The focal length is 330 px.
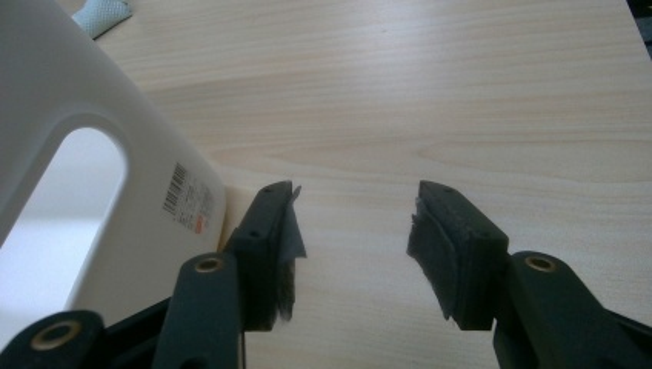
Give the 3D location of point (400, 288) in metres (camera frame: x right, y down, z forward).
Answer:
(0.037, 0.050, 0.163)

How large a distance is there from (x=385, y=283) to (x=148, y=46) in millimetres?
331

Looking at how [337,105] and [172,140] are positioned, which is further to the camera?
[337,105]

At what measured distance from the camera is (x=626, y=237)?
148 mm

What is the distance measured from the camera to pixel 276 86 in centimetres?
25.5

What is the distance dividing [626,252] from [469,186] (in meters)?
0.070

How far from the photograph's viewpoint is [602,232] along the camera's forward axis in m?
0.151

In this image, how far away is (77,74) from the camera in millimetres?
106

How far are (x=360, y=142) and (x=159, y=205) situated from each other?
4.70 inches

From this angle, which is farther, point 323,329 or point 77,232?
point 77,232

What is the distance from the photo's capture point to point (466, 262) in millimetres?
73

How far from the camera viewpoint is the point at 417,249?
9.9 cm

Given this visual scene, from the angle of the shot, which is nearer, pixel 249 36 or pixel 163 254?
pixel 163 254

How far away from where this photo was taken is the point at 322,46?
264 mm

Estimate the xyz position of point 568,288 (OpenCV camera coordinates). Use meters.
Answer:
(0.045, 0.019, 0.061)

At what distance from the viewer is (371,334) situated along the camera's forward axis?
0.157 m

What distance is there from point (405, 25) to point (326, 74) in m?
0.071

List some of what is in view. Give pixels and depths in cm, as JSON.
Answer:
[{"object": "barcode label", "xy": [186, 202], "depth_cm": 16.6}]
